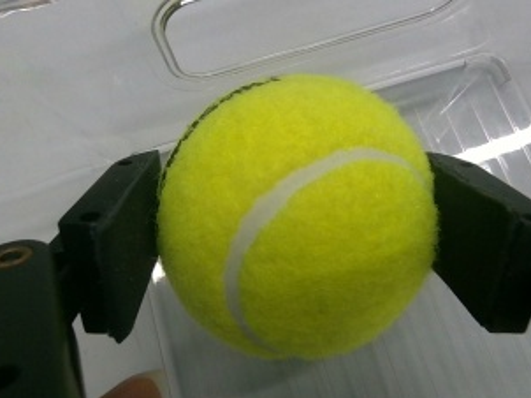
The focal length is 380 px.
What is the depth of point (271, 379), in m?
0.121
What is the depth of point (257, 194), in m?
0.075
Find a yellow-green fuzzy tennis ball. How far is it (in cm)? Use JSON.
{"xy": [298, 215], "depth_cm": 7.4}
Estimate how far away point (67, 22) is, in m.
0.158
